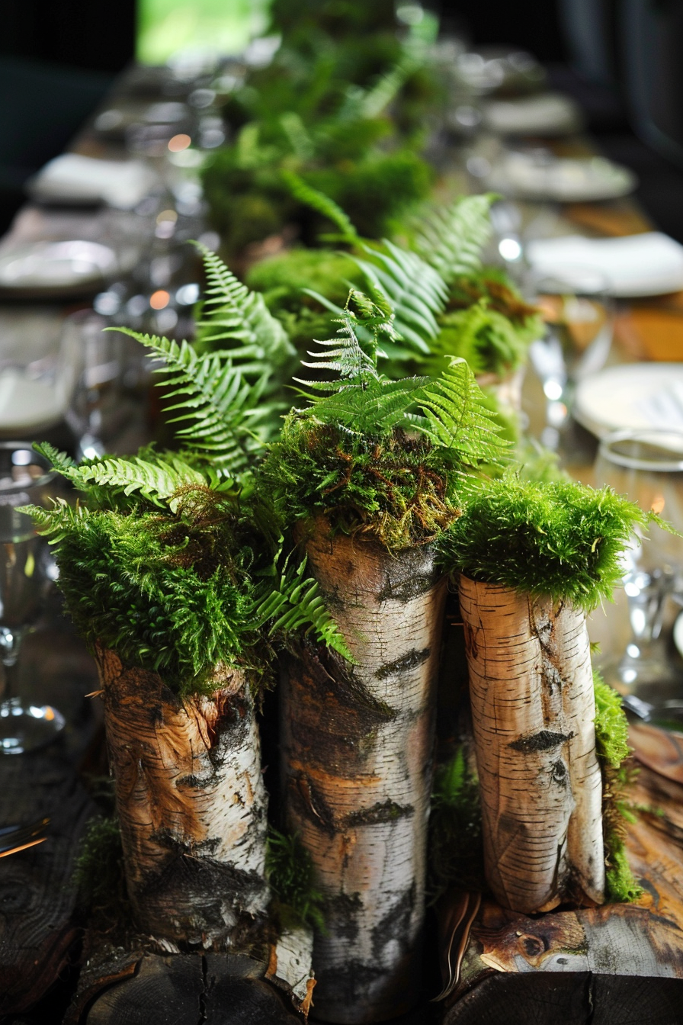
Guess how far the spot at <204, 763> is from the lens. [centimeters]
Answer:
94
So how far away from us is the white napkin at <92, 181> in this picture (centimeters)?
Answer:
220
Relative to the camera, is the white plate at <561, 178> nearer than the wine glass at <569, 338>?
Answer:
No
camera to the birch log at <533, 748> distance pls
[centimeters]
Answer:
95
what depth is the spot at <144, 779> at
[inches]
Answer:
37
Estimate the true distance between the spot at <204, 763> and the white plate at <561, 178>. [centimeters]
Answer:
156
